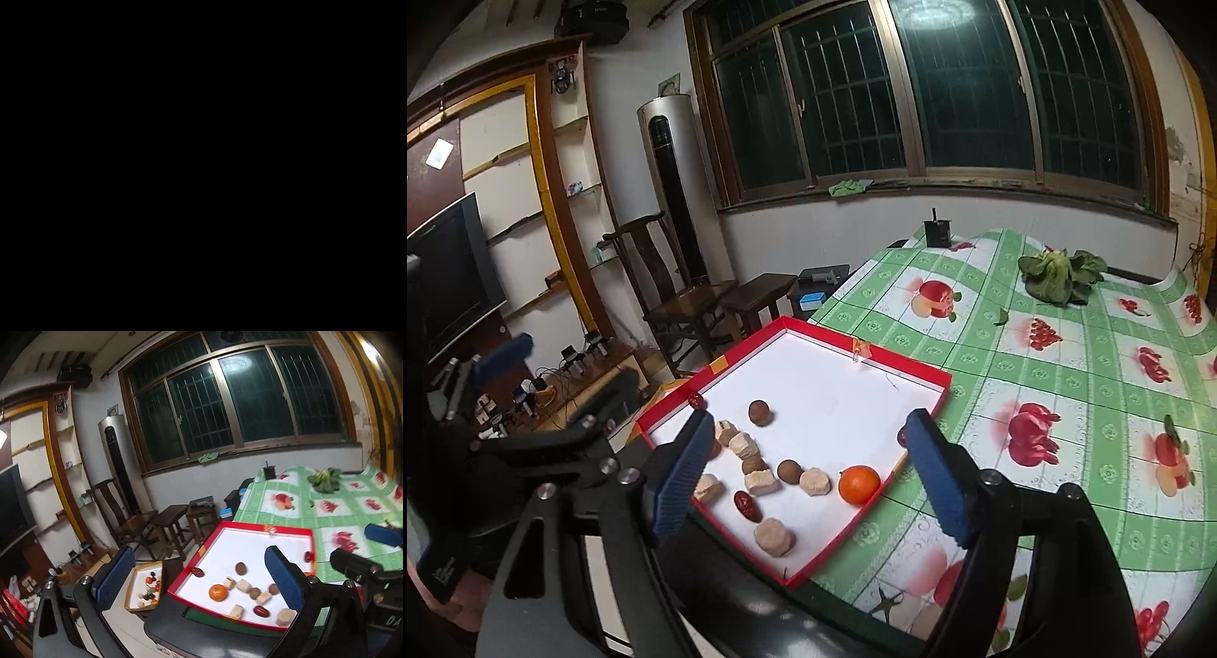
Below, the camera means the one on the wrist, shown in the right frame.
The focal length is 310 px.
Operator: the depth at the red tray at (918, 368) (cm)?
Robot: 32.9 centimetres
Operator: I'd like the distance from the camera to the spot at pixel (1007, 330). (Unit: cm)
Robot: 39.0 centimetres
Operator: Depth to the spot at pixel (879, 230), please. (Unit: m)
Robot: 1.484 metres
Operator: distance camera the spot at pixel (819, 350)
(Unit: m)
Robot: 0.411 metres
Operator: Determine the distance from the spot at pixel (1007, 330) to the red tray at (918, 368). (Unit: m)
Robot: 0.186 metres
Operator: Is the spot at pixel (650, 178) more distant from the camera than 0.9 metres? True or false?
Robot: True
